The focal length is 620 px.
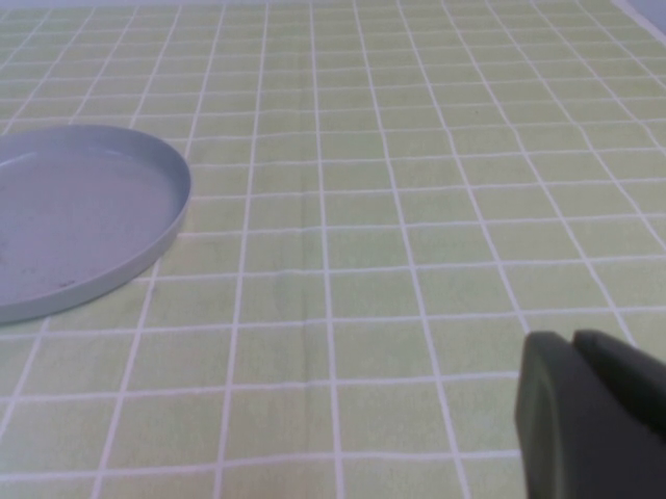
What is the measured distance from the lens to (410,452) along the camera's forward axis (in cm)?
25.2

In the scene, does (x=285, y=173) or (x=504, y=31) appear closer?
(x=285, y=173)

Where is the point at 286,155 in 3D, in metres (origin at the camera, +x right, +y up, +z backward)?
(-0.025, 0.069, -0.422)

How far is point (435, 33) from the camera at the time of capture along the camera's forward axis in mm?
586

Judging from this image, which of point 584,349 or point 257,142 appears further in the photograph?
point 257,142

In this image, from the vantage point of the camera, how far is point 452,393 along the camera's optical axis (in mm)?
274

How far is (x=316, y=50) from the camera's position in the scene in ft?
1.82

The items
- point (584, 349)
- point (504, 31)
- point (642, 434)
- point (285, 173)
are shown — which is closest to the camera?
point (642, 434)

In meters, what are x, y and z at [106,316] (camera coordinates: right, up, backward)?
(-0.106, -0.029, -0.306)

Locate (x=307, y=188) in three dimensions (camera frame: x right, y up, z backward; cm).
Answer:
(-1.0, 4.3, -39.2)

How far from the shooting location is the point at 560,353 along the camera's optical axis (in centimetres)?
10.3

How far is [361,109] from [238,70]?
12.0 centimetres

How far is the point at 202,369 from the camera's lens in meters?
0.28

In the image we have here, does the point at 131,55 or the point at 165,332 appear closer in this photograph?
the point at 165,332

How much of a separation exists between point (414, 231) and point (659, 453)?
290 mm

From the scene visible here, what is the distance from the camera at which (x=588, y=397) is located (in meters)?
0.09

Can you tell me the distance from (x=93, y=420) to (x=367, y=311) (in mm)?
134

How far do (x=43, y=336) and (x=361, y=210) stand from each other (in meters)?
0.18

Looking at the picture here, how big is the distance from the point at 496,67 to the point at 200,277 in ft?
1.12

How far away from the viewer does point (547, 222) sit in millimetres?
368

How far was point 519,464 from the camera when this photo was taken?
249 mm

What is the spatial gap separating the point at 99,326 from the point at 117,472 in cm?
8.1

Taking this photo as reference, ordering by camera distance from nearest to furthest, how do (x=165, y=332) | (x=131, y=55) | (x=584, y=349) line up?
(x=584, y=349)
(x=165, y=332)
(x=131, y=55)
